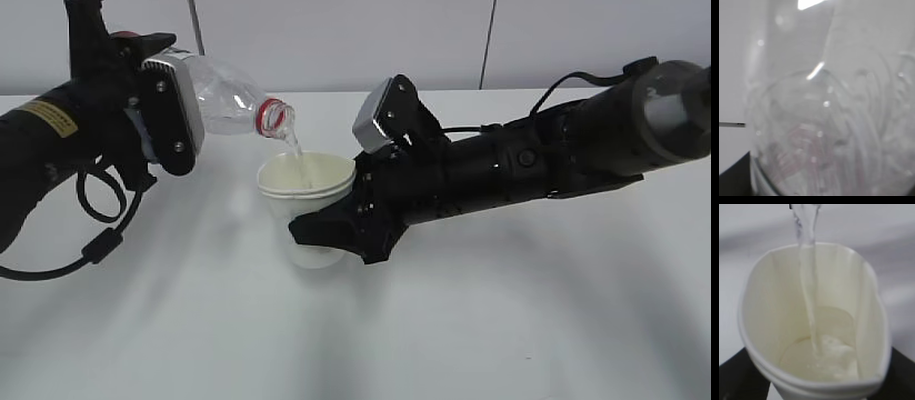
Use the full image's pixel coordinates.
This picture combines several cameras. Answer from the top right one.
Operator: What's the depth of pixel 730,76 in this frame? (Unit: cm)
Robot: approximately 36.0 cm
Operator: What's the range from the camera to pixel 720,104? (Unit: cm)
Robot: approximately 36.0 cm
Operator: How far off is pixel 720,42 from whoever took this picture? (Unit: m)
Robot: approximately 0.355 m
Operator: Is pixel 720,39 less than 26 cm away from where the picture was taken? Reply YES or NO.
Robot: NO
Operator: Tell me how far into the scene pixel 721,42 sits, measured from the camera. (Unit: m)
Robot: approximately 0.356 m
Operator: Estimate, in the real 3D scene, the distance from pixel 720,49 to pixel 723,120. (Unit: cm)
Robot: approximately 12.7 cm
